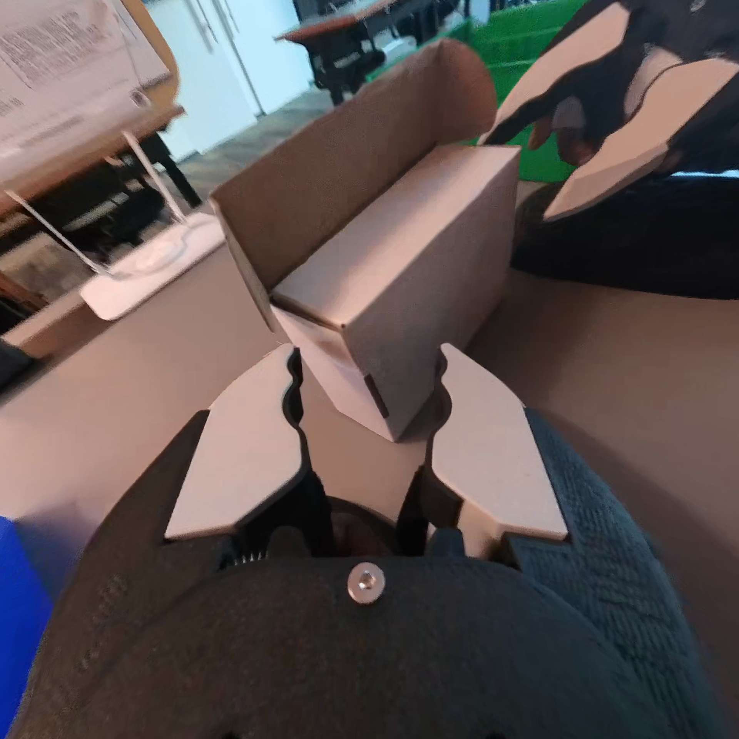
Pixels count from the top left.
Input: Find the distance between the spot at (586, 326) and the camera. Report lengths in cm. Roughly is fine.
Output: 21 cm
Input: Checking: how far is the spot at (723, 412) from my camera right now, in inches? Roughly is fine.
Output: 6 in
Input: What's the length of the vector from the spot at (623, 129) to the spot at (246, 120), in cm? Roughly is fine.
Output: 533 cm
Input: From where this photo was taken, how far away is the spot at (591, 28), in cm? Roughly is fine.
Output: 17 cm
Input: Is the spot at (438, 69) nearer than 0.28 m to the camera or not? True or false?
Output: true
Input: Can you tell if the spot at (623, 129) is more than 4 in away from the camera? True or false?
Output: true
